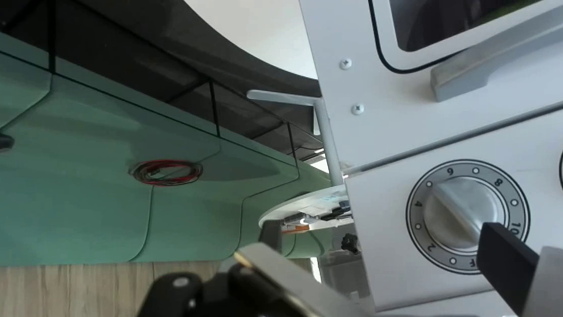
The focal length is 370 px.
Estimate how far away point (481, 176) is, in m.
0.193
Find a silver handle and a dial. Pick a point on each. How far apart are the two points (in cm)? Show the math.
Silver handle: at (461, 74), depth ≈ 18.7 cm
Dial: at (465, 194), depth ≈ 18.9 cm
Difference in the image plane ≈ 6.1 cm
Depth difference = 18.9 - 18.7 = 0.2 cm
Distance = √(difference in the image plane² + depth difference²) = √(6.1² + 0.2²) = 6.1 cm
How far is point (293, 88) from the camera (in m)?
2.186
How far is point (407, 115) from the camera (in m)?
0.213
